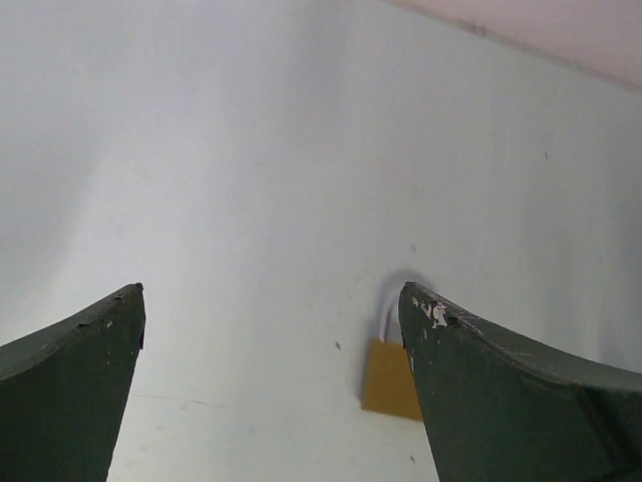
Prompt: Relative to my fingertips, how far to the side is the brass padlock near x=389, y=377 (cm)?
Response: 8.2 to the right

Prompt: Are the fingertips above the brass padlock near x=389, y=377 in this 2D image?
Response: yes

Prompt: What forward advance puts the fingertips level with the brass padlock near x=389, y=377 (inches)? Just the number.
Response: 1.6

